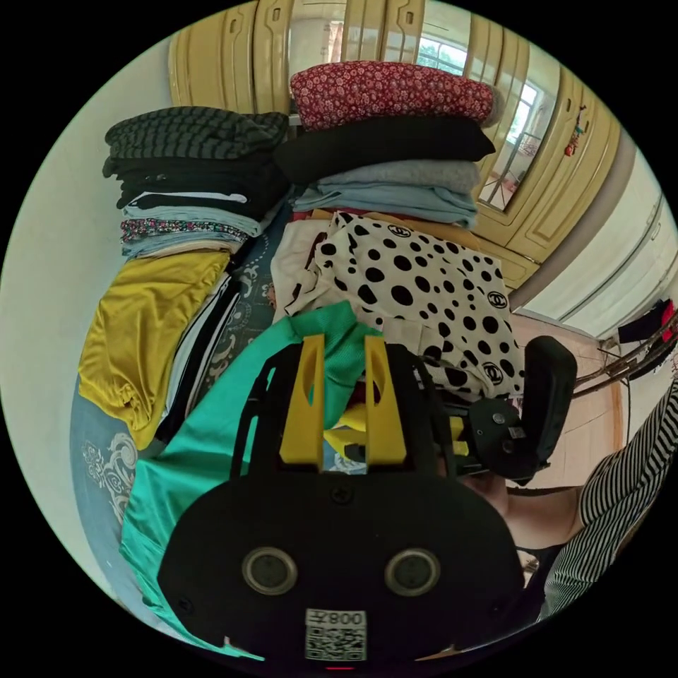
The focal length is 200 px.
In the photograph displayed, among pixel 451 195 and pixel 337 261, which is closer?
pixel 337 261

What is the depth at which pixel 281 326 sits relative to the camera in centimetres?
22.2

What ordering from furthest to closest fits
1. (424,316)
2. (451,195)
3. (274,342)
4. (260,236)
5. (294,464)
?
(260,236)
(451,195)
(424,316)
(274,342)
(294,464)

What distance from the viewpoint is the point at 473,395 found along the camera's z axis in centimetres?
24.7

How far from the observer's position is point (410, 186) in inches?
13.19

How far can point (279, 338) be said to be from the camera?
223 millimetres

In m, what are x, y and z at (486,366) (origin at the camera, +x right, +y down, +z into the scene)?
(0.225, 0.033, 0.257)

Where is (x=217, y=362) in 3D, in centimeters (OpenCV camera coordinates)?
(-22.3, 3.1, 31.6)

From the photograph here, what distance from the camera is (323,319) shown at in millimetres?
220

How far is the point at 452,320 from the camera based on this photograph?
284 millimetres

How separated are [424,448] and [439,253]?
37.2 cm

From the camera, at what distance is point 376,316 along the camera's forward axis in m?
0.262

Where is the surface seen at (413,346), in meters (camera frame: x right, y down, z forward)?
(0.098, 0.001, 0.258)

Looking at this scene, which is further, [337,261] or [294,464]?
[337,261]

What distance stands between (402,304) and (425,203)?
0.270m

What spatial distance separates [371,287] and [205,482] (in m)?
0.381

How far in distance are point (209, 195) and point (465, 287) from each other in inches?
21.09

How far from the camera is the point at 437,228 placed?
35.8 cm

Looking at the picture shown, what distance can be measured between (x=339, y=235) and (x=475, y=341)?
0.904 feet

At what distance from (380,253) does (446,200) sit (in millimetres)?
241

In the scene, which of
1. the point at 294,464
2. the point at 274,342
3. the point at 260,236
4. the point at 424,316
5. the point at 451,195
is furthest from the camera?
the point at 260,236

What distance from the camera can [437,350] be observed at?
0.257 metres

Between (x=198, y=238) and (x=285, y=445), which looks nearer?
(x=285, y=445)
